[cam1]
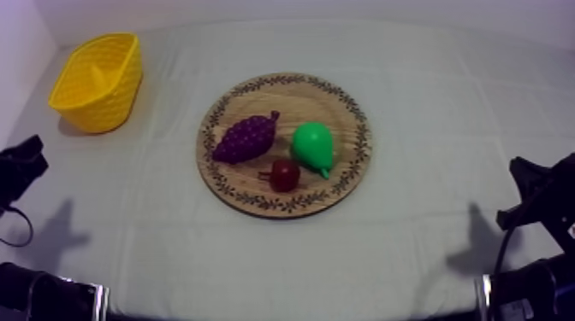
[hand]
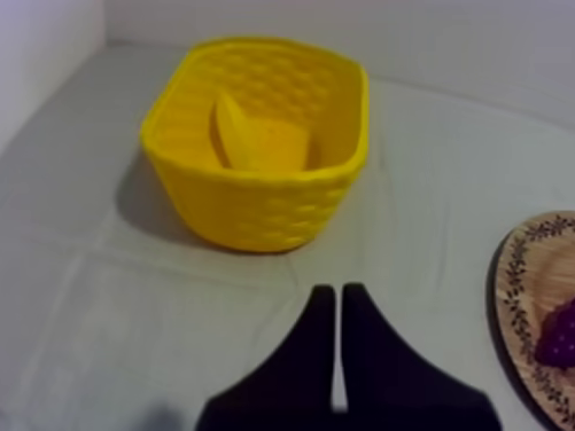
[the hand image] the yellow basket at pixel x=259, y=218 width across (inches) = 7
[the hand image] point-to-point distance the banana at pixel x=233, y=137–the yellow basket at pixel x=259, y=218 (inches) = 7
